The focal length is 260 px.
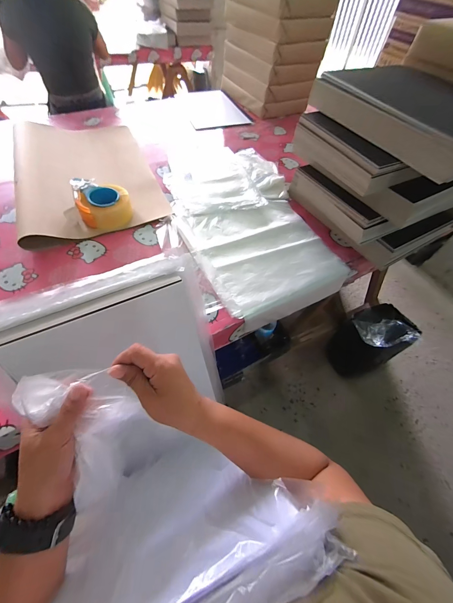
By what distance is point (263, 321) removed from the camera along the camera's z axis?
607mm

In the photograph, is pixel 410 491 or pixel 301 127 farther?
pixel 410 491

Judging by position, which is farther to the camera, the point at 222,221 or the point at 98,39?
the point at 98,39

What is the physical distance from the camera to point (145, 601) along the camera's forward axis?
19.7 cm

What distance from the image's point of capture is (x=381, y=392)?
1.29 m

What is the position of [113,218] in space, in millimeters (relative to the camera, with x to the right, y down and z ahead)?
(-296, -217, 671)

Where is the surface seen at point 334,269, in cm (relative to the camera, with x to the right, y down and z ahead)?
(26.7, -8.0, 63.1)

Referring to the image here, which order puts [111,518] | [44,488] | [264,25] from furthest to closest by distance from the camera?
1. [264,25]
2. [111,518]
3. [44,488]

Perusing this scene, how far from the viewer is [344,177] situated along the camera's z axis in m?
0.57

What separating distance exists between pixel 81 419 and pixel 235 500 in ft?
0.63

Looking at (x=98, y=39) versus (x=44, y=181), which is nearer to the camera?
(x=44, y=181)

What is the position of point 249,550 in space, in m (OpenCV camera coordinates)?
(0.019, 0.207, 0.212)

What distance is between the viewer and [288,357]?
1348mm

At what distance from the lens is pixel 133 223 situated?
69.6 centimetres

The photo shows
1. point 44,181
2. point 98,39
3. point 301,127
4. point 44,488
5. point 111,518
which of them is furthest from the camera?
point 98,39

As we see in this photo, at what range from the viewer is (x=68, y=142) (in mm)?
899

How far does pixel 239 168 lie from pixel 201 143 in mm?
238

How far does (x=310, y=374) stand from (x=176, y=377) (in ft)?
3.94

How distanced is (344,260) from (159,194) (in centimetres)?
56.6

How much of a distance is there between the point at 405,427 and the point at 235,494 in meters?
1.32

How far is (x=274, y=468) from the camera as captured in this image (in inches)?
12.12

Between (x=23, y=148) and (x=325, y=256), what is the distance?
3.204 ft

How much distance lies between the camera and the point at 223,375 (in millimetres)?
1042
